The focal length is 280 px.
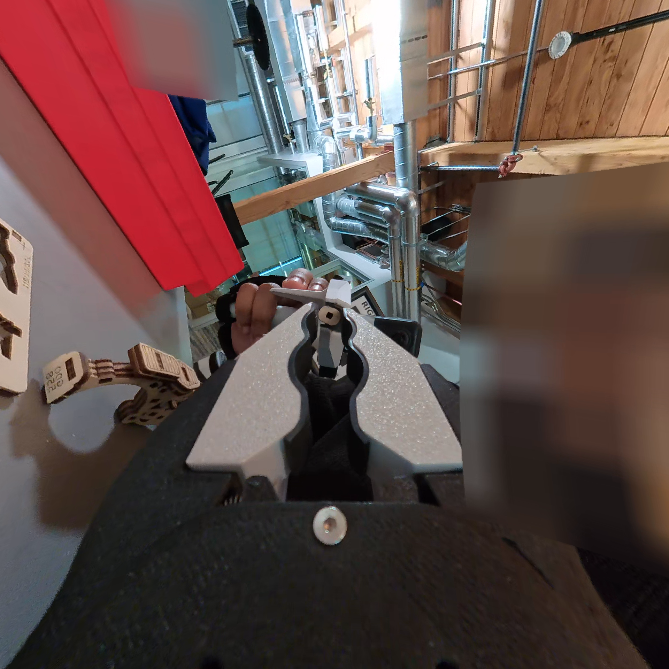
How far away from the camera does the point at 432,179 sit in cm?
324.8

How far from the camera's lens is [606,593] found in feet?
0.637

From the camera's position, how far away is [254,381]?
0.087 meters

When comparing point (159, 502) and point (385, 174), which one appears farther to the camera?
point (385, 174)

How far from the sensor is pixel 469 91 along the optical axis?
260.9 cm

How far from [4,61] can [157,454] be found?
0.360m

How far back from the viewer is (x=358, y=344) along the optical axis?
0.104 meters

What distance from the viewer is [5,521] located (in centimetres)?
7.7

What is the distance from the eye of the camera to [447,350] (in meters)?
3.345

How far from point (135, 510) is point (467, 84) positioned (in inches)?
145.38

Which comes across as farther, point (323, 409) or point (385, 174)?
point (385, 174)

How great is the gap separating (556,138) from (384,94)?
1.424 metres

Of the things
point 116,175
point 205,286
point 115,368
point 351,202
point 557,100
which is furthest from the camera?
point 351,202

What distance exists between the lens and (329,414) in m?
0.427

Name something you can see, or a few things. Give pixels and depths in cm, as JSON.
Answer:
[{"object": "partly built arched wooden model", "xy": [118, 381], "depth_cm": 12.0}, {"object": "small round wooden disc", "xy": [330, 315], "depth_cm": 15.4}, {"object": "red bin", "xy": [108, 127], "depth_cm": 25.7}, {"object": "grey table", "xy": [72, 296], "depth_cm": 16.0}]

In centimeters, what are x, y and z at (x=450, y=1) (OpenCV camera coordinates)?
(101.0, -289.1, 244.0)

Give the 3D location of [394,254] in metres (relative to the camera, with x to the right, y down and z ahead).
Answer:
(0.656, -0.877, 3.066)

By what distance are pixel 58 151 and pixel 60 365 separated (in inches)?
9.84
